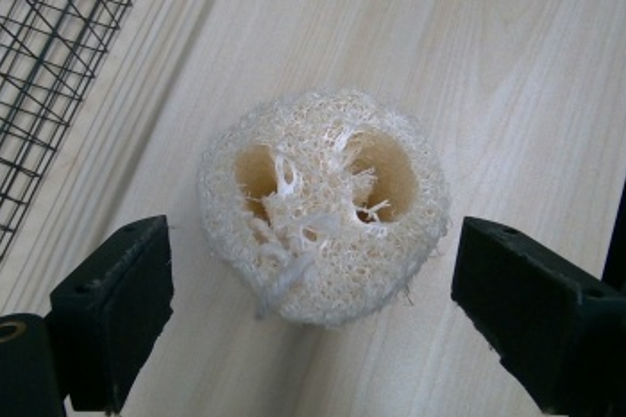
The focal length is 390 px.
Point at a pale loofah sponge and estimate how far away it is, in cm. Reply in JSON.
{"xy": [324, 199], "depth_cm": 9.3}
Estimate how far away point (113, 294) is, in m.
0.068
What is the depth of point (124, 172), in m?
0.177
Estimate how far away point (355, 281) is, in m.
0.085
